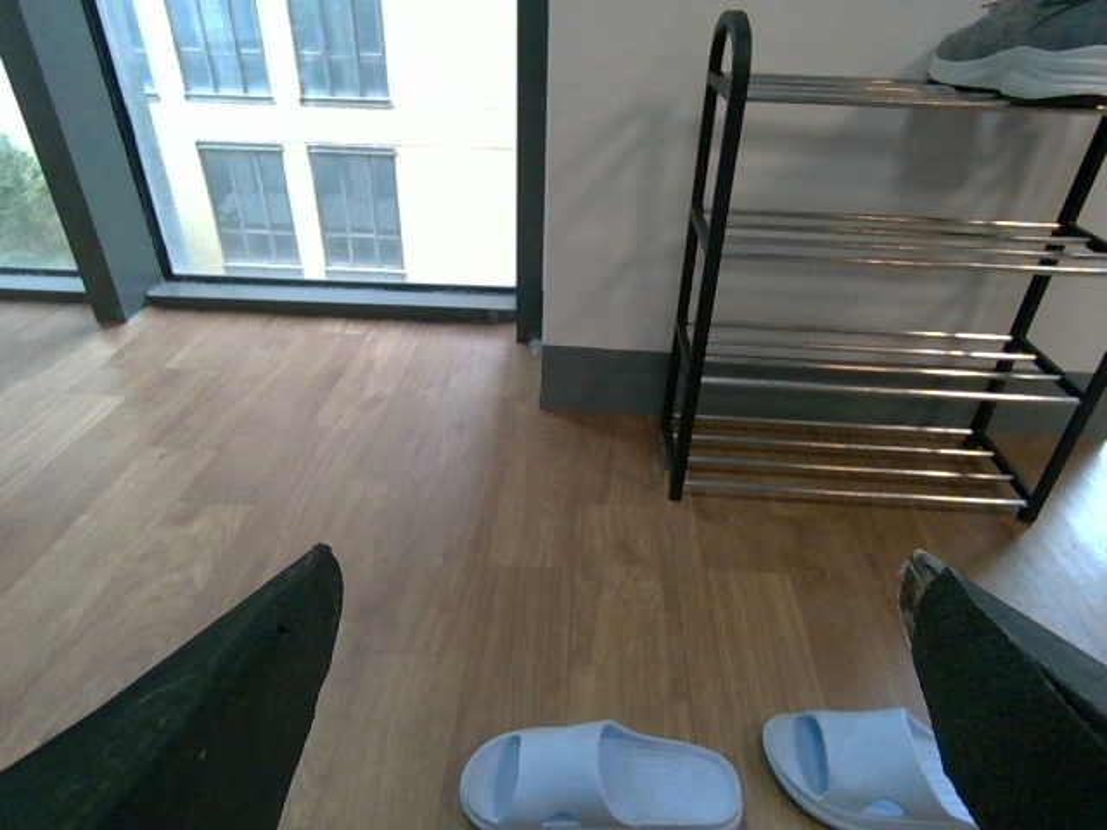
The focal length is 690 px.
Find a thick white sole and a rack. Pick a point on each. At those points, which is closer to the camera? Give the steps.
Thick white sole: pixel (1024, 70), depth ≈ 59.1 cm
Rack: pixel (1069, 251), depth ≈ 82.8 cm
Depths: 59.1 < 82.8
Closer: thick white sole
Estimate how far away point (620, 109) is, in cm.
85.2
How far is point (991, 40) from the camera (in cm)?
64.4
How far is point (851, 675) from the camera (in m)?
0.68
